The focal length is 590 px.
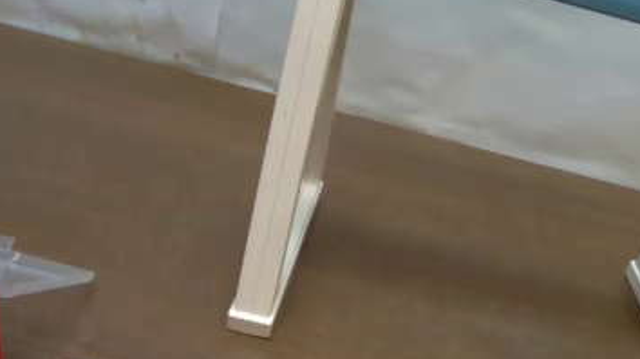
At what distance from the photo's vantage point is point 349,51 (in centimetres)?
61.6

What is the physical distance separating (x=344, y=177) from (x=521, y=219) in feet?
0.533

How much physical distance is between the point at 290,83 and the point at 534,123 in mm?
388

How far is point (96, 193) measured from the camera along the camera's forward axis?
1.431 ft

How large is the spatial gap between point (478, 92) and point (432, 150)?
0.259 feet

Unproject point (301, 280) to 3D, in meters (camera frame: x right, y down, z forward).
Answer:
(-0.011, 0.067, 0.394)

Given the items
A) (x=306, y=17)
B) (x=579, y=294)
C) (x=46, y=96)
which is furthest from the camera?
(x=46, y=96)

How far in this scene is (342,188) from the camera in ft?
1.657

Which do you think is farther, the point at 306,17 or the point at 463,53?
the point at 463,53

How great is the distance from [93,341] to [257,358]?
0.281ft

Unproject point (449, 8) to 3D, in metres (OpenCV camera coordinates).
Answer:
(0.129, -0.170, 0.579)

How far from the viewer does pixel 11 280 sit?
34.8 cm

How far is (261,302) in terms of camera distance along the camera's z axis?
13.43 inches

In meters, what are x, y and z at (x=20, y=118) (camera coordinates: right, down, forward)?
(-0.240, -0.050, 0.508)

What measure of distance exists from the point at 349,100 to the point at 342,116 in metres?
0.020

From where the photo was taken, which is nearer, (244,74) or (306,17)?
(306,17)

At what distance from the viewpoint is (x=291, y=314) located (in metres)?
0.365

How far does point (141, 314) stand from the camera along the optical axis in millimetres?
345

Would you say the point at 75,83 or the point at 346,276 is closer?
the point at 346,276

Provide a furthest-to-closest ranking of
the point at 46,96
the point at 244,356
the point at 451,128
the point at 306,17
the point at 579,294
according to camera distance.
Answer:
the point at 451,128, the point at 46,96, the point at 579,294, the point at 244,356, the point at 306,17

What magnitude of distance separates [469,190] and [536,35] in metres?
0.175

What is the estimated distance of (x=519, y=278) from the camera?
17.23 inches

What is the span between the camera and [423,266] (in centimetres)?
43.1
